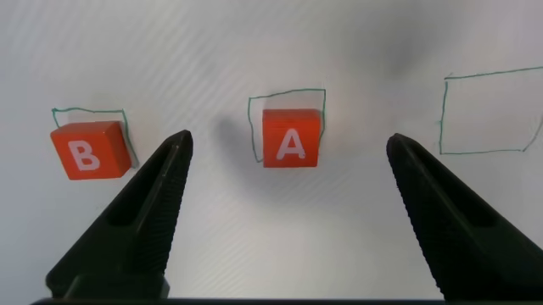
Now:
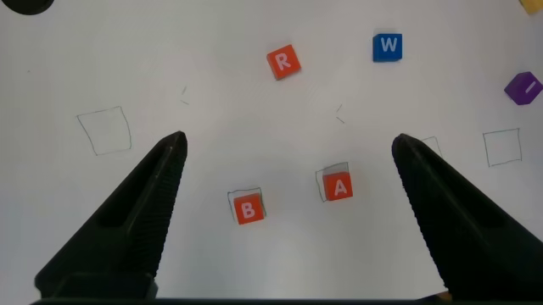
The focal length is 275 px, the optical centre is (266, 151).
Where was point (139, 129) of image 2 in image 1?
out of view
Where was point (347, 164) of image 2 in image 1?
[322, 94]
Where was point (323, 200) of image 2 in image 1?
[258, 159]
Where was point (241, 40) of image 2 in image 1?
out of view
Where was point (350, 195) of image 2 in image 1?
[311, 162]
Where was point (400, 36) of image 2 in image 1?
out of view
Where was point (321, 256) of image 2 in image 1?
[241, 246]
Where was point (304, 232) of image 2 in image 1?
[212, 207]
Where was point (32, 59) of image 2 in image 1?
out of view
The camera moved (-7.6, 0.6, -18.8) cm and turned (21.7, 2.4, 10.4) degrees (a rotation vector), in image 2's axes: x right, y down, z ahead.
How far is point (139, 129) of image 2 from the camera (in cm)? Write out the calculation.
Match in image 1: out of view, so can't triangulate
Estimated depth ≈ 31.3 cm
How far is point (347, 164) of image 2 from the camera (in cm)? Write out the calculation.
Match in image 1: (322, 94)
Lens distortion: small
Without the rotation = (322, 94) rotated by (-21.7, -2.4, -10.4) degrees = (308, 191)
Disparity in x = 308 - 347 = -39 px
Pixels from centre = 308 - 266 = 42 px
Depth = (focal length · move right - pixels from centre · move ahead) / disparity = (275 · (-7.6) - 42 · (-18.8)) / (-39) = (-2090 - (-789.6)) / (-39) = -1300.4 / (-39) = 33.3 cm
